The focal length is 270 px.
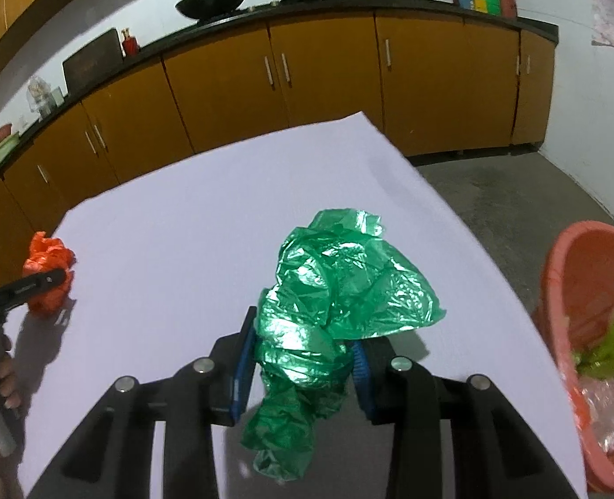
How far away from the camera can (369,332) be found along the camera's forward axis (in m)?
0.092

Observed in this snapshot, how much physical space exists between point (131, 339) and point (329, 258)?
172 millimetres

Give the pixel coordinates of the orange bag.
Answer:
(48, 265)

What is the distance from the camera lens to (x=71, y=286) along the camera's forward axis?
22.6 centimetres

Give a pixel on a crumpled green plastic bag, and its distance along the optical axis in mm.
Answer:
(339, 296), 103 mm

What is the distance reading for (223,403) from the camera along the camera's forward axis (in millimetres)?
63

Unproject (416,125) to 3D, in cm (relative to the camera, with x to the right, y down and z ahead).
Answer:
(47.2, -53.2, 101.3)

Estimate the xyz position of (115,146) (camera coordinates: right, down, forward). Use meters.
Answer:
(-0.773, -0.418, 0.832)

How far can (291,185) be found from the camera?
0.277m

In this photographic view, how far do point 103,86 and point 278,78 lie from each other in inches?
26.65

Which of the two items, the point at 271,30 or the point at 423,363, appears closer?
the point at 423,363

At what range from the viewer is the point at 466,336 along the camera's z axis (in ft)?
0.421

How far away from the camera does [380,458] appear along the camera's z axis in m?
0.098

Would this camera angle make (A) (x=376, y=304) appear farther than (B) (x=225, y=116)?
No

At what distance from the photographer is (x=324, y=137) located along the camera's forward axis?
343mm

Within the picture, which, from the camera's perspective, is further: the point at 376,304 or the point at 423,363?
the point at 423,363

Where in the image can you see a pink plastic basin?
[568, 278]

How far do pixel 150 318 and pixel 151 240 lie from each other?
10.5 cm

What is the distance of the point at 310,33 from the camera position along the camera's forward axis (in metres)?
0.711

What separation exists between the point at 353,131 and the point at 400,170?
0.122 m
